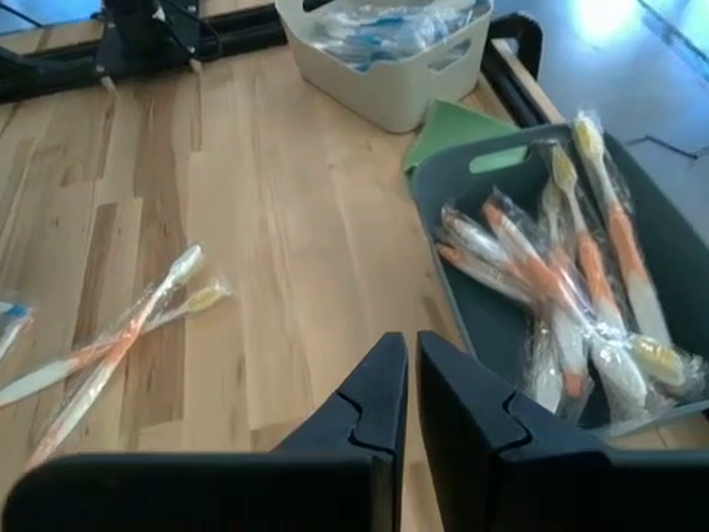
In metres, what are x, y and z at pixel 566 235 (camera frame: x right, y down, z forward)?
(0.138, -0.020, 0.305)

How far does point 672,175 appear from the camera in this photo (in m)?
1.52

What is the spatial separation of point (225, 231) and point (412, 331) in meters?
0.19

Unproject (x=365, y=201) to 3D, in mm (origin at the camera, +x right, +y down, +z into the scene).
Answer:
(10, -56, 419)

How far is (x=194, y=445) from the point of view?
30.6 cm

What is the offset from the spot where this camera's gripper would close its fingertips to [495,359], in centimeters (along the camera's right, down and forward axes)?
(7.8, 4.2, 20.0)

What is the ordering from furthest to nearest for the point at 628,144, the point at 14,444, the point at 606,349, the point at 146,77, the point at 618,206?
the point at 628,144 > the point at 146,77 > the point at 14,444 > the point at 618,206 > the point at 606,349

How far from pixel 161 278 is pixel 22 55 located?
0.45 m

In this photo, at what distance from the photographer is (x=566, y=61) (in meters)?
1.96

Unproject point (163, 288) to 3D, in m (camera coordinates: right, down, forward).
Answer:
(-0.148, 0.018, 0.373)

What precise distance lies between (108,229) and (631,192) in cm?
42.0

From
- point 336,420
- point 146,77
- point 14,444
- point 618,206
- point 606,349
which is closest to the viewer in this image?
point 336,420

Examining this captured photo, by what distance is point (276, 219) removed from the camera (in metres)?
0.42

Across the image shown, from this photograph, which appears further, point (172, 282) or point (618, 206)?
point (172, 282)

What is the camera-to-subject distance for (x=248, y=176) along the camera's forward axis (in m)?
0.46

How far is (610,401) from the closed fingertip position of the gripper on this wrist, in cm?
16.0

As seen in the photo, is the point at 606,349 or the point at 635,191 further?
the point at 635,191

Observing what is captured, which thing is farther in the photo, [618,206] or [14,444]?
[14,444]

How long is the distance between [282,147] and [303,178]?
5.4 centimetres

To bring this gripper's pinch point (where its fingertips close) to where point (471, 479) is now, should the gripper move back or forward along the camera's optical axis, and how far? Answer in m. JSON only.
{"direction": "back", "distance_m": 0.043}

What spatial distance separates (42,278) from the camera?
40.7cm

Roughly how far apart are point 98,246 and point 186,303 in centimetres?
11.8

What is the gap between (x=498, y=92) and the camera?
18.95 inches

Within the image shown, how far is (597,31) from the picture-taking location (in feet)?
6.78

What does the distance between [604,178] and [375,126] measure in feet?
0.79

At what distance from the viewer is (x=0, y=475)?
0.31m

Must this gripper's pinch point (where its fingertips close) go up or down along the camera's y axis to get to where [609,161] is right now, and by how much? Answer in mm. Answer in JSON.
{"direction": "up", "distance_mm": 87}
